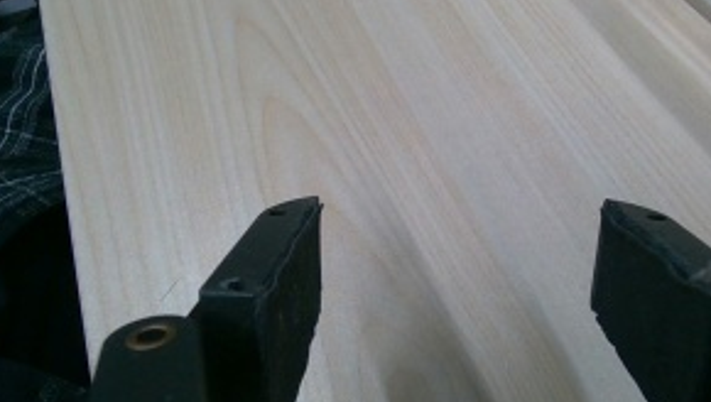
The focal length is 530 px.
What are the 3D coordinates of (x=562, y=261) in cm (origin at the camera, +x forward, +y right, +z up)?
(13.3, 5.4, -1.6)

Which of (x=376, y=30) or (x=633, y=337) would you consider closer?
(x=633, y=337)

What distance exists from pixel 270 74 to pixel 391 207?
6.6 cm

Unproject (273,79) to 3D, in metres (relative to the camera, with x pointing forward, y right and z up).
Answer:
(0.181, -0.027, 0.041)

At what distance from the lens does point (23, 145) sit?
0.882 feet

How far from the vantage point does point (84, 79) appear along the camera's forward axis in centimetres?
19.8

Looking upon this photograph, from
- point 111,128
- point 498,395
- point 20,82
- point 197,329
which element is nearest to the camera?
point 197,329

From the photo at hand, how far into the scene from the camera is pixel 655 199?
135mm

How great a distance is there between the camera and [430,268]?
0.460 ft

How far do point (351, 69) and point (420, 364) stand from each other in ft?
0.32

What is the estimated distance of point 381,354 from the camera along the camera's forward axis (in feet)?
0.44

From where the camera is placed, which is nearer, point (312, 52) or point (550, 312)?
point (550, 312)

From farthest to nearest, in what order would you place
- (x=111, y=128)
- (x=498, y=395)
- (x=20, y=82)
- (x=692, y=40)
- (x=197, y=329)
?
(x=20, y=82) > (x=111, y=128) > (x=692, y=40) > (x=498, y=395) > (x=197, y=329)

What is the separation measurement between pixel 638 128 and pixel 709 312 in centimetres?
9.4

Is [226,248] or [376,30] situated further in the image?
[376,30]

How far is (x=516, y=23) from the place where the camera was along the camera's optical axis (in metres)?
0.17

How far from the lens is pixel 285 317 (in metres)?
0.08

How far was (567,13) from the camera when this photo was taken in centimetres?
16.7

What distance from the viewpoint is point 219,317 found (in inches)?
2.70

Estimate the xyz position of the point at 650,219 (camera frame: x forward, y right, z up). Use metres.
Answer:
(0.086, 0.050, -0.003)

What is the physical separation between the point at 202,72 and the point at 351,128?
61 mm

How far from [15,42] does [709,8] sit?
321 mm

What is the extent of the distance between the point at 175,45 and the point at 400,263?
11.9cm
